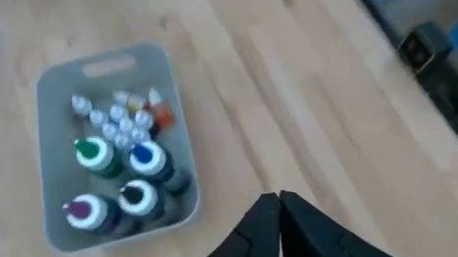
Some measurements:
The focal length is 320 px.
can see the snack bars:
N
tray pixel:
(58, 234)
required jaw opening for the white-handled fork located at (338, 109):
no white-handled fork in this image
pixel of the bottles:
(116, 156)
